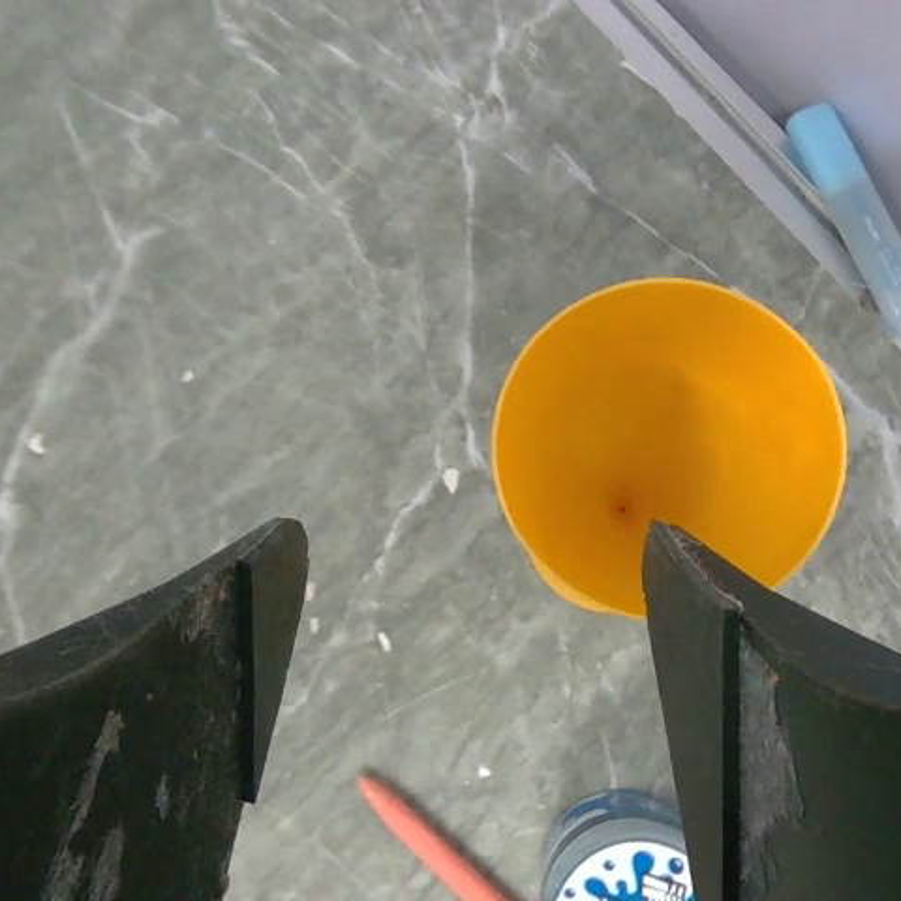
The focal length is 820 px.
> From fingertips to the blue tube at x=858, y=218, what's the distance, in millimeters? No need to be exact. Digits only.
312
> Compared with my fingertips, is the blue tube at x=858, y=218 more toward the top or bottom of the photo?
top
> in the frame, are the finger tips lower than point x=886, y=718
no
